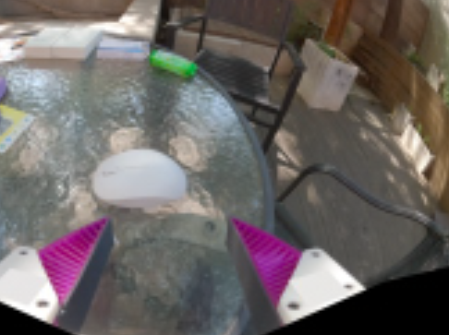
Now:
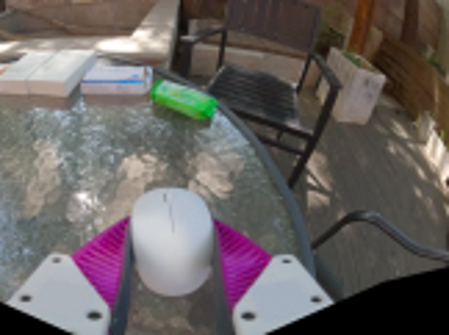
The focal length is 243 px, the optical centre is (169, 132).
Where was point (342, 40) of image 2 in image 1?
[319, 32]
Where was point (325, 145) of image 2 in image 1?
[296, 127]
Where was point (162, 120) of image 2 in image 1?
[158, 76]
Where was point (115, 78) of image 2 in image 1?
[122, 47]
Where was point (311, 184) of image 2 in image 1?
[281, 159]
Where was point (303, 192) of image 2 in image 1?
[273, 164]
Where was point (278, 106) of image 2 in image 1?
[251, 86]
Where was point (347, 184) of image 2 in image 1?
[317, 162]
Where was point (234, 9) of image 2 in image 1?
out of view
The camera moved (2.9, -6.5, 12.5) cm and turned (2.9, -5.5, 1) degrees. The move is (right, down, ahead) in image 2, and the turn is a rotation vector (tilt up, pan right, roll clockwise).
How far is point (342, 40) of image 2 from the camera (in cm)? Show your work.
In image 1: (319, 32)
Lens distortion: too large to triangulate
Depth ≈ 243.1 cm
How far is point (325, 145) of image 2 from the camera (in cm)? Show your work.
In image 1: (296, 127)
Lens distortion: too large to triangulate
Depth ≈ 143.9 cm
